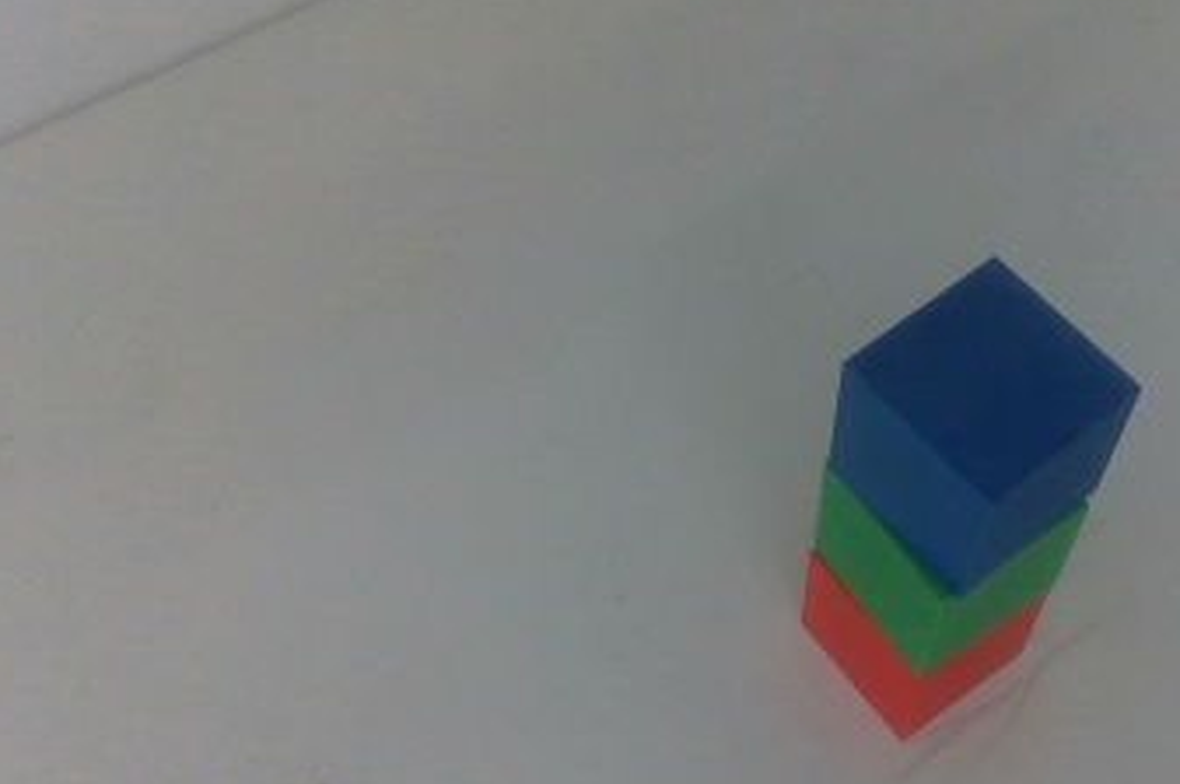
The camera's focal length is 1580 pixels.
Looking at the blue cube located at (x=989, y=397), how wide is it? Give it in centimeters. 6.5 cm
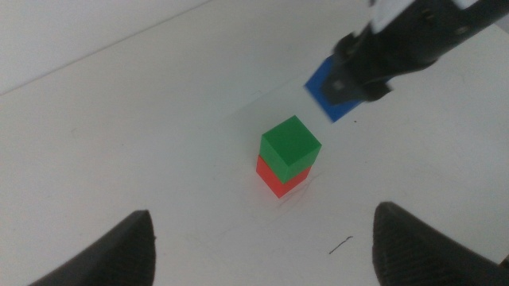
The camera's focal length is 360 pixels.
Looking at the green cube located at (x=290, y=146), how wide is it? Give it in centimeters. 6.1 cm
